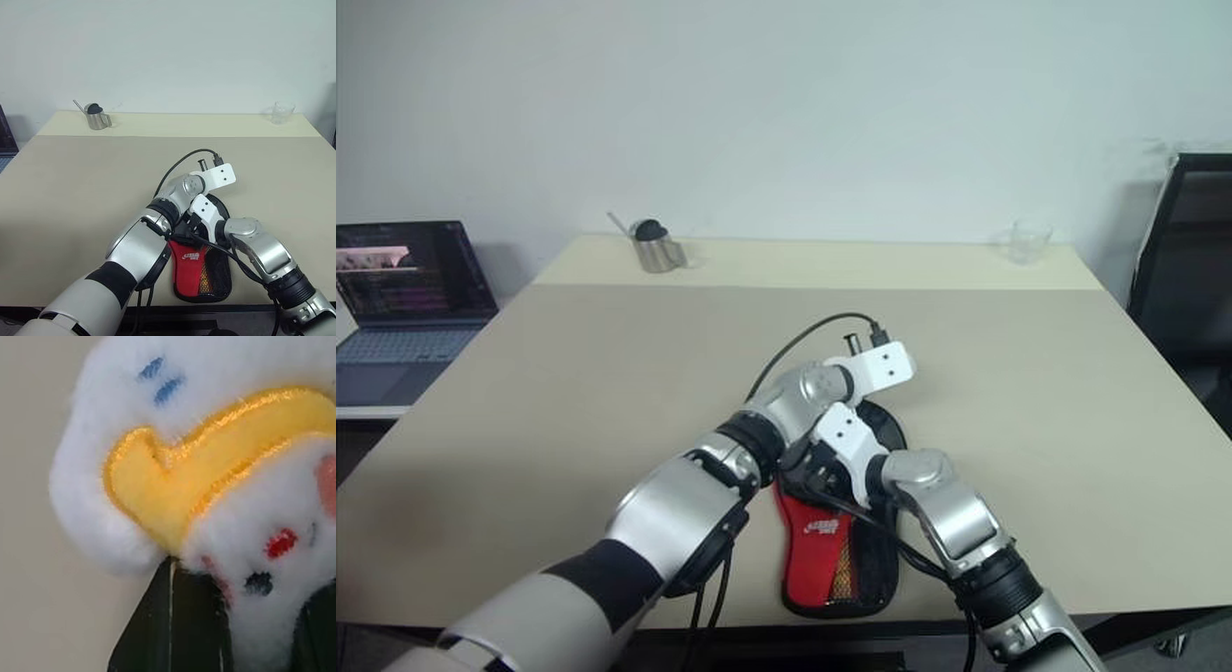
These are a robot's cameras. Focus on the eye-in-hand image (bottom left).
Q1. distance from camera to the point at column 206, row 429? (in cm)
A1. 7.4 centimeters

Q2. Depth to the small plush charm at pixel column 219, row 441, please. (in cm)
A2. 7.3 centimeters

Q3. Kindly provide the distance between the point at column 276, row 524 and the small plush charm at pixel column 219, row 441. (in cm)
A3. 1.3 centimeters

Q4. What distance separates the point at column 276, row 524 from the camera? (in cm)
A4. 6.7 centimeters

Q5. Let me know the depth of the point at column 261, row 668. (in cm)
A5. 7.2 centimeters

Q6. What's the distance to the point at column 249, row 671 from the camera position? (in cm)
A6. 7.2 centimeters

